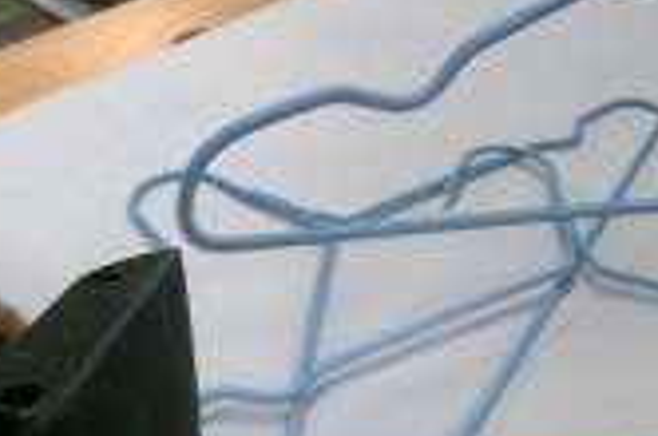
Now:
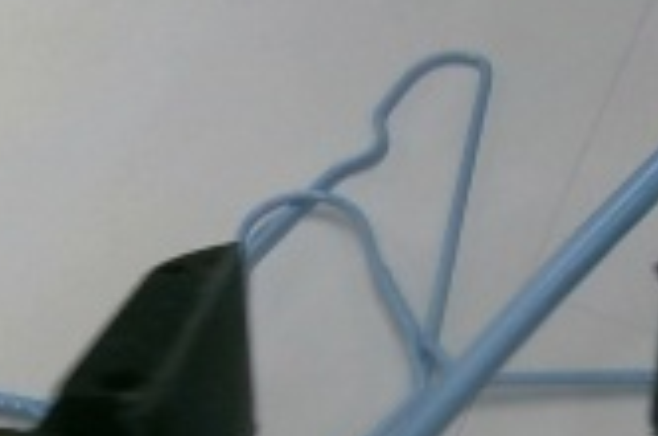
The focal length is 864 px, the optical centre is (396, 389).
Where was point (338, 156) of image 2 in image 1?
[546, 135]
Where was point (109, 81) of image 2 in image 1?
[395, 58]
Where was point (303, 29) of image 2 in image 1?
[539, 62]
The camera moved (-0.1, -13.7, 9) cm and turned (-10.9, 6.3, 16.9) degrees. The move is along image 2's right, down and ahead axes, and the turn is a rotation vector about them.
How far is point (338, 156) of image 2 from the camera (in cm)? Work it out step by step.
Match in image 1: (546, 135)
Lens distortion: small
Without the rotation = (546, 135) rotated by (10.9, -6.3, -16.9) degrees = (348, -73)
Shift in y = -73 - 156 = -229 px
Pixels from centre = -73 - 389 = -462 px
Depth = (focal length * move down - pixels from centre * move ahead) / shift = (864 * (-13.7) - (-462) * 9) / (-229) = (-11836.8 - (-4158)) / (-229) = -7678.8 / (-229) = 33.5 cm
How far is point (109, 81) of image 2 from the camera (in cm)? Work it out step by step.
Match in image 1: (395, 58)
Lens distortion: small
Without the rotation = (395, 58) rotated by (10.9, -6.3, -16.9) degrees = (163, -120)
Shift in y = -120 - 81 = -201 px
Pixels from centre = -120 - 389 = -509 px
Depth = (focal length * move down - pixels from centre * move ahead) / shift = (864 * (-13.7) - (-509) * 9) / (-201) = (-11836.8 - (-4581)) / (-201) = -7255.8 / (-201) = 36.1 cm
